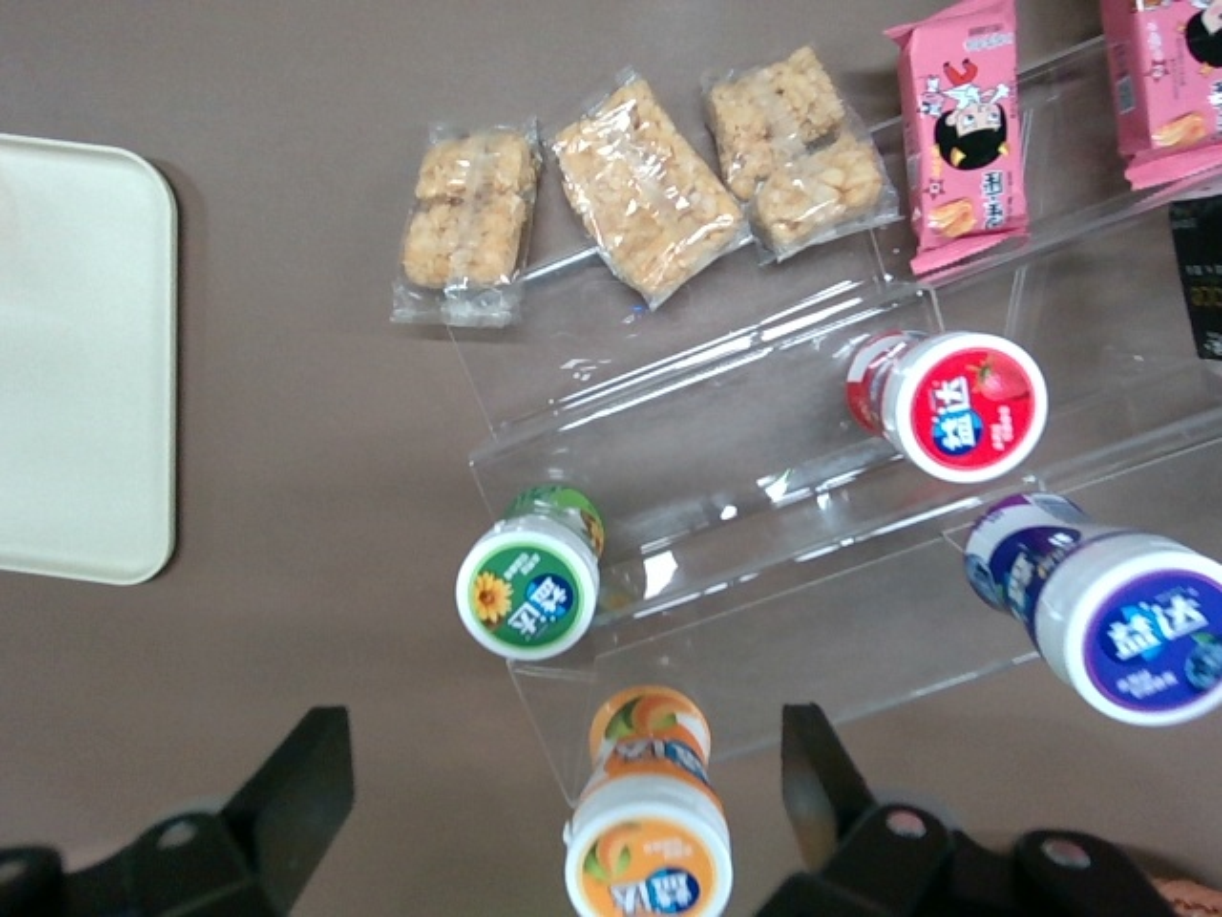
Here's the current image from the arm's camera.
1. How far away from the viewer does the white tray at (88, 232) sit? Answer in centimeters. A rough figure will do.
roughly 44 centimetres
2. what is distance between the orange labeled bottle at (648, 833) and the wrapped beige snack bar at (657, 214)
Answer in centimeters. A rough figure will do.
roughly 29 centimetres
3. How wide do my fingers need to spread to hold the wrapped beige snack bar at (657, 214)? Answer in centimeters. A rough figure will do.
roughly 7 centimetres
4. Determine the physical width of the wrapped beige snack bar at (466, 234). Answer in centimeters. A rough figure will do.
roughly 6 centimetres
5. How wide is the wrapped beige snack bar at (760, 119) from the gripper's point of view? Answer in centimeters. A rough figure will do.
roughly 7 centimetres
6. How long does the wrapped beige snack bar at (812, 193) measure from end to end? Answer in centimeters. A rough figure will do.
roughly 6 centimetres
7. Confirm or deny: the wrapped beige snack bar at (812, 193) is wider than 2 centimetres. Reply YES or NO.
YES
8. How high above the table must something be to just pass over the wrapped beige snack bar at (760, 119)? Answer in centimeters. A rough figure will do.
roughly 4 centimetres
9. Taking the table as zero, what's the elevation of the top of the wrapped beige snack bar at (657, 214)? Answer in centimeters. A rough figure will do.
roughly 6 centimetres
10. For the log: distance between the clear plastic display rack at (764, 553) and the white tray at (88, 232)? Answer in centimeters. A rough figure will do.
roughly 45 centimetres
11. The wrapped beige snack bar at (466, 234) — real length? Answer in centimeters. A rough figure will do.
roughly 11 centimetres
